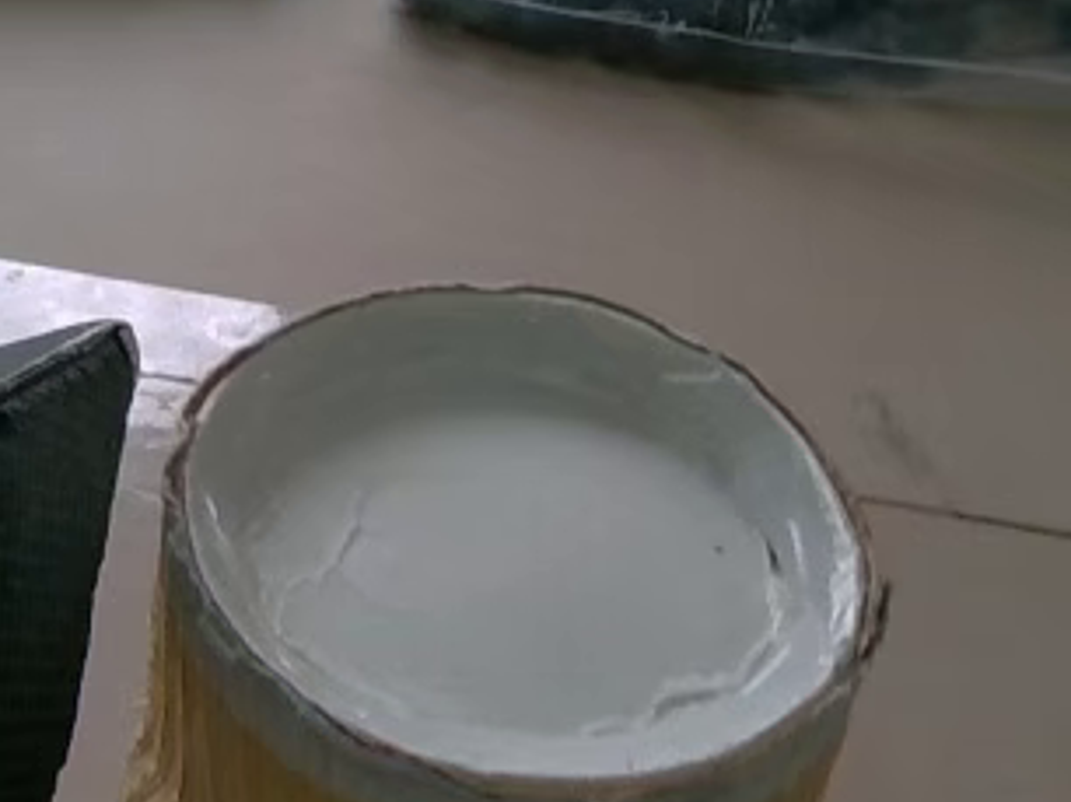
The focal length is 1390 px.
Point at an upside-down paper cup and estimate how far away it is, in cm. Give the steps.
Pixel: (495, 681)
Edges: (150, 642), (837, 759)
Size in the image = √((837 - 150)² + (759 - 642)²) = 697 px
Real size ≈ 4.1 cm
Distance = focal length · real size / size in the image = 1390 · 4.1 / 697 = 8.2 cm
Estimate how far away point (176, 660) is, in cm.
8.0
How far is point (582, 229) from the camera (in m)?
0.272
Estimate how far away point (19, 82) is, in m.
0.302
